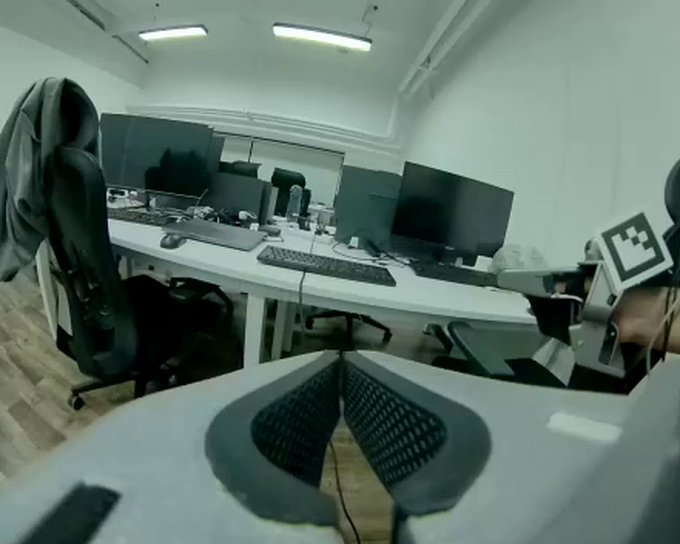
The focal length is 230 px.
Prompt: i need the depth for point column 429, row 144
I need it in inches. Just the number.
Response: 105.9

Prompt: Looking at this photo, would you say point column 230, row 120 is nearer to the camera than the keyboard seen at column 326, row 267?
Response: Nope.

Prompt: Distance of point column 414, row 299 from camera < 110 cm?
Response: Yep.

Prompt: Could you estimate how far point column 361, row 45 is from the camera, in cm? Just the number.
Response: 191.4

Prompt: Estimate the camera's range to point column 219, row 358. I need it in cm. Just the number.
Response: 130.7

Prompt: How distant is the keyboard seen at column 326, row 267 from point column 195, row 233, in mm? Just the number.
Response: 490

